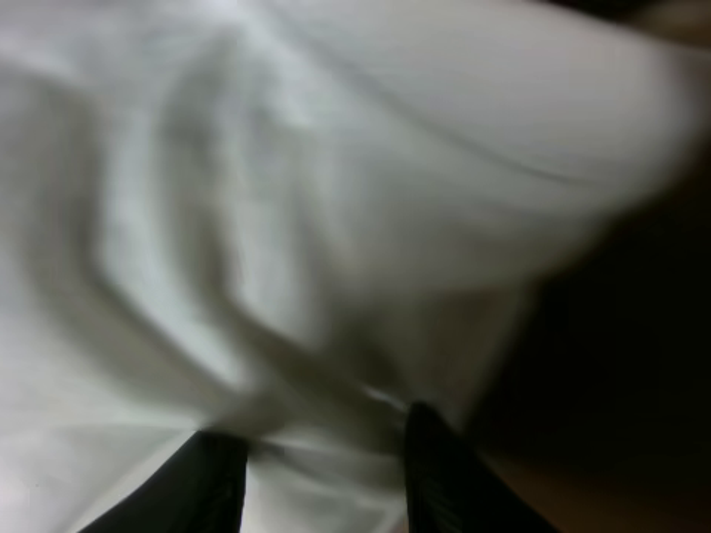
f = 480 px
[request] The white cloth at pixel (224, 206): how far in front of the fingers, along the direction the hand points, in centimeters? Answer in a sentence.
[reply] Ignoring sideways offset, the white cloth is ahead of the fingertips along the gripper's pointing direction by 1.7 centimeters.
[request] The gripper needs to line up with the white cloth; what side-to-side move does that take, in centimeters? Answer in a sentence.
[reply] The side-to-side move that centers the gripper on the white cloth is 2.0 centimeters to the left.
[request] How far up or down in the gripper frame must the TCP shift to be aligned with the white cloth, in centimeters? Answer in a sentence.
[reply] In the gripper's frame, the white cloth sits relative to its pointing line, up or down, at 4.3 centimeters up.
